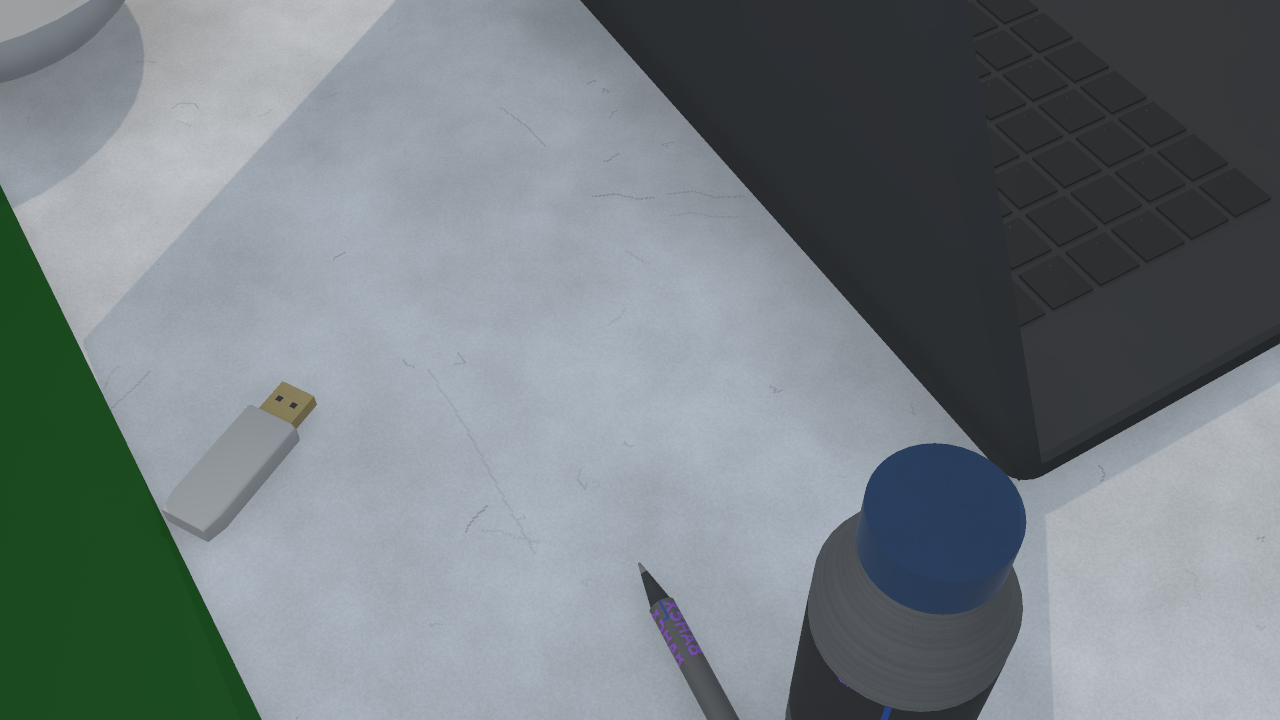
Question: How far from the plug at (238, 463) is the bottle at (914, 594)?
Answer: 210 mm

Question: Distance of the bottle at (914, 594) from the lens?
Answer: 239 mm

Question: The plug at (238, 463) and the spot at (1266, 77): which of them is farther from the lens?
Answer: The spot at (1266, 77)

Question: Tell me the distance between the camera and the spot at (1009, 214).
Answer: 417 mm

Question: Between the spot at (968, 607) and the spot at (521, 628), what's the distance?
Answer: 141 mm

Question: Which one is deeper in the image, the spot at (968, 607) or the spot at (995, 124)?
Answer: The spot at (995, 124)

